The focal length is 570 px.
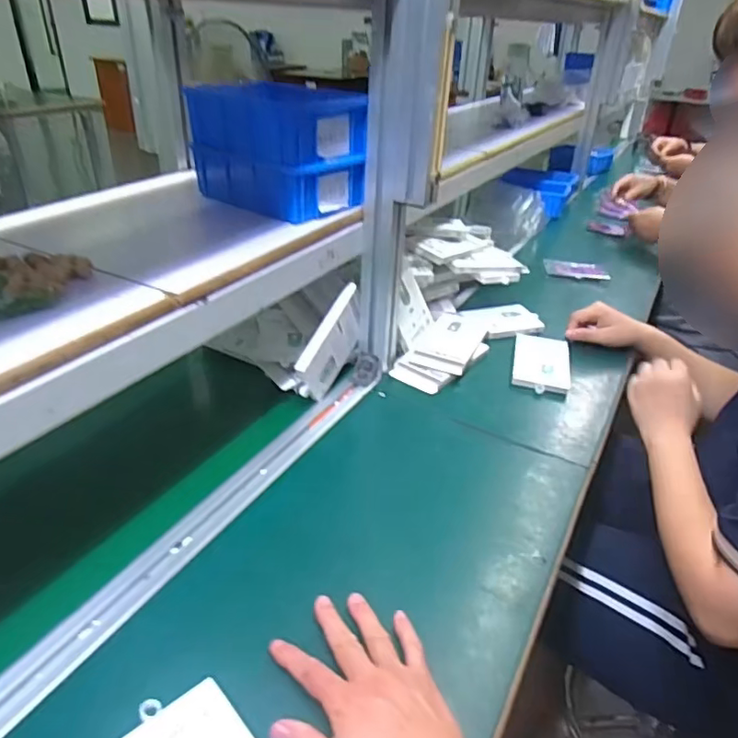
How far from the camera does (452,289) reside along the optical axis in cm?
97.9

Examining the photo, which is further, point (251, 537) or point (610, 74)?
point (610, 74)

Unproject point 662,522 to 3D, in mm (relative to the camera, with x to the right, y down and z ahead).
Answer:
(330, 173, 637)

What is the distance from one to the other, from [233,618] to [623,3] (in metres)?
1.65

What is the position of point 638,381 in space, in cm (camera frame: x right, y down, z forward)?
(36.1, 1.7, 75.8)

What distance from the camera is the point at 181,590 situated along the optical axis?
1.748ft

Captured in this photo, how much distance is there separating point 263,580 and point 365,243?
0.41 meters

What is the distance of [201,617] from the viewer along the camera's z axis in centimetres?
55.3

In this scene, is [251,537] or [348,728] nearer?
[348,728]

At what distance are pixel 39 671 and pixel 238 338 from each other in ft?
1.62

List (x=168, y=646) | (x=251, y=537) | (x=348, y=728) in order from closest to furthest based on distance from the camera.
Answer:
1. (x=348, y=728)
2. (x=168, y=646)
3. (x=251, y=537)

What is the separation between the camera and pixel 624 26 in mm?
1467

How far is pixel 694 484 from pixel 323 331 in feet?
1.55

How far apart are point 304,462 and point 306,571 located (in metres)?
0.12

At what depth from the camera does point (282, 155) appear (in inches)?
23.41

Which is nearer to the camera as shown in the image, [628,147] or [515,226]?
[515,226]

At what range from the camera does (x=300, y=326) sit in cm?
76.8

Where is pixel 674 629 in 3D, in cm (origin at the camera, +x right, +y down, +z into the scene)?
(37.8, 32.3, 69.9)

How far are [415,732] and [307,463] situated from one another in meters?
0.34

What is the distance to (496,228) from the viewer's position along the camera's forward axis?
1.28 m

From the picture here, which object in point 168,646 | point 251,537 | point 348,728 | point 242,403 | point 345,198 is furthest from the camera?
point 242,403

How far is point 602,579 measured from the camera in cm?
77.0

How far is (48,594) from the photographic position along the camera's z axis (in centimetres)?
49.8
